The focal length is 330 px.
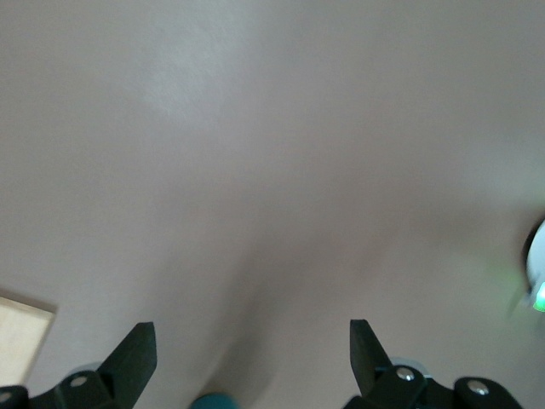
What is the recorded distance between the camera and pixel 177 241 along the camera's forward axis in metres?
0.409

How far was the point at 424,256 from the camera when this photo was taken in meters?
0.496

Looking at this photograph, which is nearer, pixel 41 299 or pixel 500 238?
pixel 41 299

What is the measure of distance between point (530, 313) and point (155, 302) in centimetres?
61.9

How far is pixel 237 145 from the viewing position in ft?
1.330

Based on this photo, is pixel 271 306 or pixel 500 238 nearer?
pixel 271 306

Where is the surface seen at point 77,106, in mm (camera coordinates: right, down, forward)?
(-216, -110, 359)

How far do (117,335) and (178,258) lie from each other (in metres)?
0.124

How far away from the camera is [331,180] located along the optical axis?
441 mm

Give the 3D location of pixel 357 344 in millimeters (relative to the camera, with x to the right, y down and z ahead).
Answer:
(34, 57, 135)

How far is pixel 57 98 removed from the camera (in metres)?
0.353

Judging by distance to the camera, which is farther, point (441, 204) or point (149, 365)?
point (441, 204)

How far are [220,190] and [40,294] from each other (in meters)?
0.243

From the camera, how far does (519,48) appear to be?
47.2 centimetres

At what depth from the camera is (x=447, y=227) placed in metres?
0.497

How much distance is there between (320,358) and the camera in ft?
1.594

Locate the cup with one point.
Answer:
(213, 400)

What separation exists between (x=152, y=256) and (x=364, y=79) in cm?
35.1
